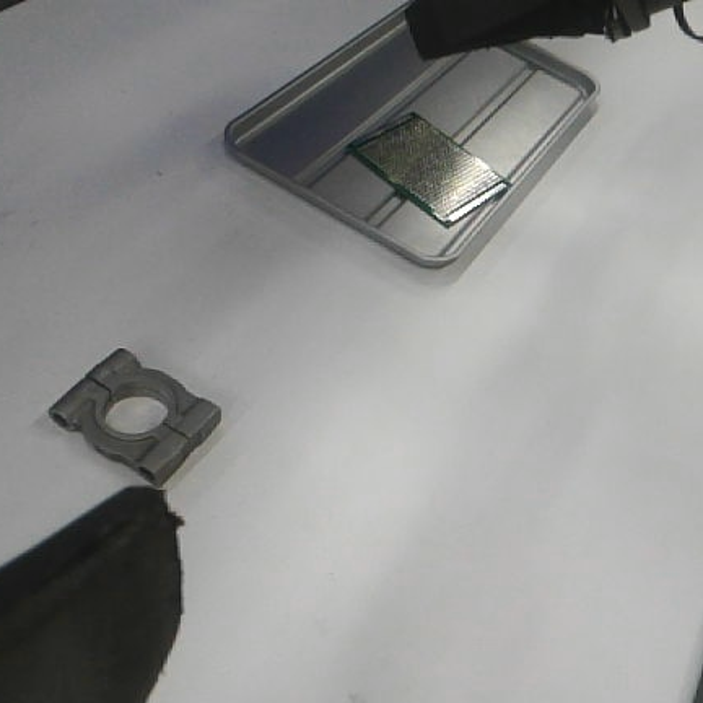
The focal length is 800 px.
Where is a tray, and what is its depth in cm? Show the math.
Location: (513, 104)
Edge pixels: (318, 63), (531, 186)
Size in the image = √((531 - 318)² + (186 - 63)²) = 246 px
Actual size ≈ 15.0 cm
Depth = focal length × actual size / size in the image = 800 × 15.0 / 246 = 48.8 cm
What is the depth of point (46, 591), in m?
0.07
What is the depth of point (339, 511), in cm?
32.3
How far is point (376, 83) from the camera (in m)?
0.50
